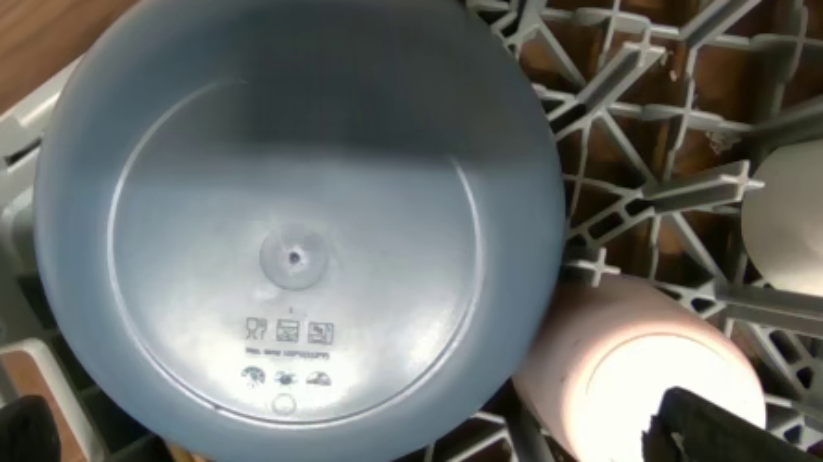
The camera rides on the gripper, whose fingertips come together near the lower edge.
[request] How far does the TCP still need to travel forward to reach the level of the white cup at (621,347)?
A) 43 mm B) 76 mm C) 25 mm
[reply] B
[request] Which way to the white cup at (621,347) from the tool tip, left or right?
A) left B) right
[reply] B
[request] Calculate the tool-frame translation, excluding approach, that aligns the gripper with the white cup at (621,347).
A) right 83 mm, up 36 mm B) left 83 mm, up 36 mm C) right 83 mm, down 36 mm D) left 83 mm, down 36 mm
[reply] C
